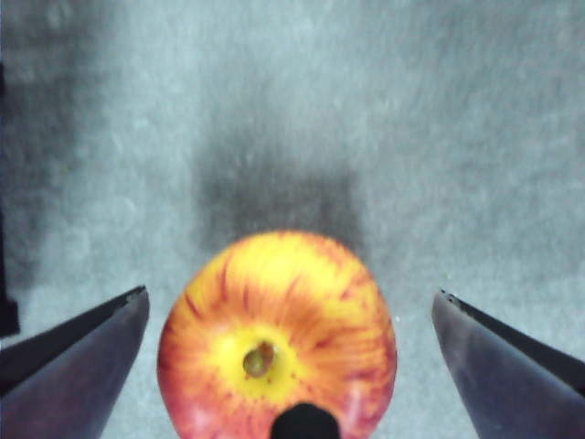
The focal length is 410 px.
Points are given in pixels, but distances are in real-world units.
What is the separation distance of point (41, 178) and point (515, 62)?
0.211 metres

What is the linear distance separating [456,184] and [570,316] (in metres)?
0.070

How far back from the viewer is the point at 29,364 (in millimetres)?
81

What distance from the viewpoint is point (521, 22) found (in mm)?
172

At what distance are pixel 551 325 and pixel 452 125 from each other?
0.090m

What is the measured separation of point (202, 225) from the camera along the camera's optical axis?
0.180 metres

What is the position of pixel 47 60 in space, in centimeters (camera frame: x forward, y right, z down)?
(18.8, -11.5, -7.2)

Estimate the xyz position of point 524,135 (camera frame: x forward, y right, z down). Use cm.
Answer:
(17.1, 9.2, -3.4)

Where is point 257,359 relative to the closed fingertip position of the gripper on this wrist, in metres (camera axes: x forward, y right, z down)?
(-0.025, -0.011, 0.011)

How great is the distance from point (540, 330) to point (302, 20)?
0.536 ft

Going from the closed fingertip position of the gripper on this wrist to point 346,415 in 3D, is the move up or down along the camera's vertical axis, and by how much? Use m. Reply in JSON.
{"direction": "down", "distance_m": 0.025}

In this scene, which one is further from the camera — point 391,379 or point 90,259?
point 90,259

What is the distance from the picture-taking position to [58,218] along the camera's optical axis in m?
0.184

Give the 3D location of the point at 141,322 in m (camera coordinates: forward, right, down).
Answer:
(0.118, -0.045, 0.030)

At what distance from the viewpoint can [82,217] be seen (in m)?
0.184

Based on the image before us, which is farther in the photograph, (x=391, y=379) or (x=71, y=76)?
(x=71, y=76)

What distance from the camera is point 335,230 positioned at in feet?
0.574

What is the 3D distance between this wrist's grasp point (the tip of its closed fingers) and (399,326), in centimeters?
5.9

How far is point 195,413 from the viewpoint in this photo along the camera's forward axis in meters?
0.109

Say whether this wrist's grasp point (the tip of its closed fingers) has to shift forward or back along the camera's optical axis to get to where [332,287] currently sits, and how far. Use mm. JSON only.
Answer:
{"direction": "back", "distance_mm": 25}

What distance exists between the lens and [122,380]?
4.40 inches

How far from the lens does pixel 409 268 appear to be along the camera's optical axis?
0.172m

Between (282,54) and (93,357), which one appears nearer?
(93,357)

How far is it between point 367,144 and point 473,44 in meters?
0.060

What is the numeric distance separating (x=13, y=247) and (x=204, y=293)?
123 mm
